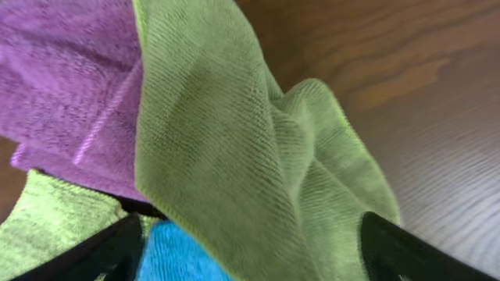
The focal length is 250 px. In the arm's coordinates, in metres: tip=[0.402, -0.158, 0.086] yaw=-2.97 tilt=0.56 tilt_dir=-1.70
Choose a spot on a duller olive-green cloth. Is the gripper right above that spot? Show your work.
Duller olive-green cloth: at (233, 148)
Spot straight below the gripper: (243, 226)
Offset right in the picture ~ -0.004 m
Offset up in the picture ~ 0.032 m
Picture right, in the arm's axes = (cos(yaw), sin(yaw)) = (cos(-2.97), sin(-2.97)) = (-0.985, -0.171)
Picture up, in the arm's axes = (-sin(yaw), cos(yaw)) = (0.171, -0.985)
Move = offset right * picture right + offset up * picture up = -0.004 * (-0.985, -0.171) + 0.032 * (0.171, -0.985) = (0.009, -0.031) m
Goal = tip + move = (0.402, -0.158) + (0.009, -0.031) = (0.411, -0.189) m
Distance to move = sqrt(0.009**2 + (-0.031)**2) = 0.032 m
Lined up (within 0.02 m)? 0.032 >= 0.02, so no
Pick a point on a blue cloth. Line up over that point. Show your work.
Blue cloth: at (180, 254)
Spot straight below the gripper: (243, 226)
Offset right in the picture ~ -0.027 m
Offset up in the picture ~ -0.021 m
Picture right, in the arm's axes = (cos(yaw), sin(yaw)) = (cos(-2.97), sin(-2.97)) = (-0.985, -0.171)
Picture up, in the arm's axes = (-sin(yaw), cos(yaw)) = (0.171, -0.985)
Move = offset right * picture right + offset up * picture up = -0.027 * (-0.985, -0.171) + (-0.021) * (0.171, -0.985) = (0.023, 0.025) m
Goal = tip + move = (0.402, -0.158) + (0.023, 0.025) = (0.425, -0.133) m
Distance to move = sqrt(0.023**2 + 0.025**2) = 0.034 m
Lined up before moving (within 0.02 m)? 0.034 >= 0.02, so no
